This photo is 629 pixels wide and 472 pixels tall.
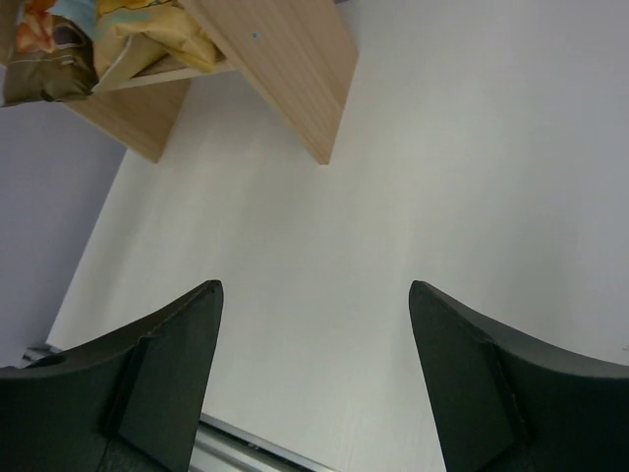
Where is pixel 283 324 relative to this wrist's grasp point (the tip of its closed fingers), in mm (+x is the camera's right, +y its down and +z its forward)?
(-44, 90, 356)

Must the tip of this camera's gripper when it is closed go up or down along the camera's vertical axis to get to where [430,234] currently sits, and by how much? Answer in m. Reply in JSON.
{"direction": "up", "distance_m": 0.026}

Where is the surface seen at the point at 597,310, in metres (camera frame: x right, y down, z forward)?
(0.263, 0.066, 0.359)

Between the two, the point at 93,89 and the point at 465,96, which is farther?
the point at 465,96

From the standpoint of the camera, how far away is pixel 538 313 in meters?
0.380

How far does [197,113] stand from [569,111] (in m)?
0.622

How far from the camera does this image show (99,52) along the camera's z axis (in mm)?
421

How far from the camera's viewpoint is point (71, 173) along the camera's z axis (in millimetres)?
766

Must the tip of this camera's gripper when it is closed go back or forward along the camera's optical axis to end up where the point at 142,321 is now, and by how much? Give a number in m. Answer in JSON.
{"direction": "back", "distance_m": 0.046}

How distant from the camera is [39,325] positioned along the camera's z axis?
74.6cm

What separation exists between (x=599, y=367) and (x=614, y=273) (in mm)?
376

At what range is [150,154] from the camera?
29.14 inches

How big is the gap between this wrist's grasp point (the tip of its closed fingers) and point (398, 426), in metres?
0.319

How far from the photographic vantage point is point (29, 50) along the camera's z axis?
493 millimetres

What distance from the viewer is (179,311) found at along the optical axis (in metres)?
0.109

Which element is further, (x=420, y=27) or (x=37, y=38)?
(x=420, y=27)

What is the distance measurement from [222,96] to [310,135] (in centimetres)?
30.7

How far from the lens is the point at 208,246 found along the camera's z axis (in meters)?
0.613

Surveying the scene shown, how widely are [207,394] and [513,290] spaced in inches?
15.91

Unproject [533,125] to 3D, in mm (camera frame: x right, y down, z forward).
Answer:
(252, -135, 447)

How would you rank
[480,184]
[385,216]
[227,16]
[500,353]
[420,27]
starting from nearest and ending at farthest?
[500,353], [227,16], [480,184], [385,216], [420,27]

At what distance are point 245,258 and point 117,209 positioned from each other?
358mm

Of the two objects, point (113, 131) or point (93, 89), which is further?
point (113, 131)

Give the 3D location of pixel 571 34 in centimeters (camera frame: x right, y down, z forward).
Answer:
(30.9, -25.1, 46.5)

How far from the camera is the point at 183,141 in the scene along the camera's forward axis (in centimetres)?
74.2

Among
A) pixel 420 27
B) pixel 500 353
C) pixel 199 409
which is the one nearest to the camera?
pixel 500 353
